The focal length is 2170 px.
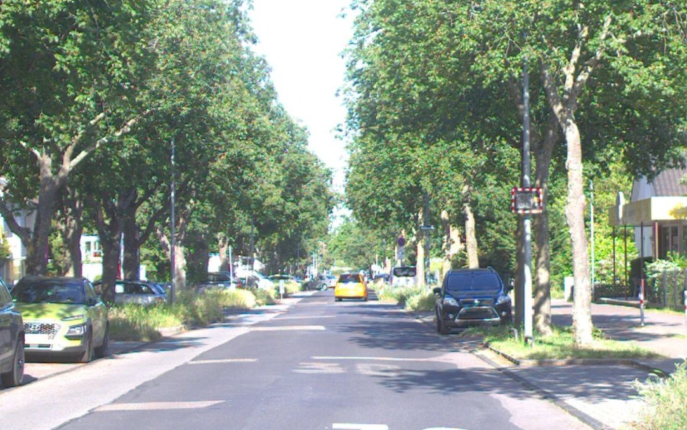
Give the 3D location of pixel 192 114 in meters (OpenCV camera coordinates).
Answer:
(-4.26, -2.81, 61.69)

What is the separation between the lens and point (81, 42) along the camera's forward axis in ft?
116

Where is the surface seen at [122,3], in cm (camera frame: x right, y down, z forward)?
(-369, -350, 3641)

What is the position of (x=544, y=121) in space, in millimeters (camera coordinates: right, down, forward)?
(4143, -1907, 44788)

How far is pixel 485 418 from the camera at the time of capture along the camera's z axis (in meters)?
22.5

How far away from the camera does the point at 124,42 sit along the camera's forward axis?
35.0 metres

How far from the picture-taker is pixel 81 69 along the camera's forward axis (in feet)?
113

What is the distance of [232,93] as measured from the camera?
54.4m

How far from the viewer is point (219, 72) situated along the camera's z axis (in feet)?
177

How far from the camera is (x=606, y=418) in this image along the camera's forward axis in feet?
73.8

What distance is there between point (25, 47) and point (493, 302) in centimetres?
2290

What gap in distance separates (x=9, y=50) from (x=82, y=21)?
5.95ft

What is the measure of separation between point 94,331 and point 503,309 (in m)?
17.5

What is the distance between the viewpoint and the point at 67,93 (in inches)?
1473

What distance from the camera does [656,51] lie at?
136 ft
